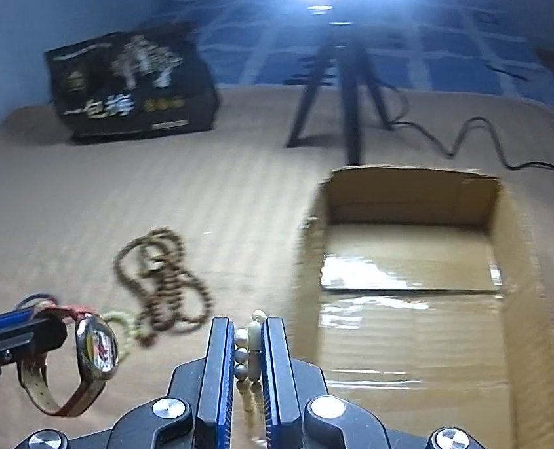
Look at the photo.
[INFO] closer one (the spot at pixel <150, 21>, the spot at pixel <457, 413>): The spot at pixel <457, 413>
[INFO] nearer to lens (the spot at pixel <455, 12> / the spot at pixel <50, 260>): The spot at pixel <50, 260>
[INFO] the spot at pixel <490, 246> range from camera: 33.1 cm
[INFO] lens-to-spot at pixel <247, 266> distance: 36.6 cm
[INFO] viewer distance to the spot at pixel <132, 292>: 36.2 cm
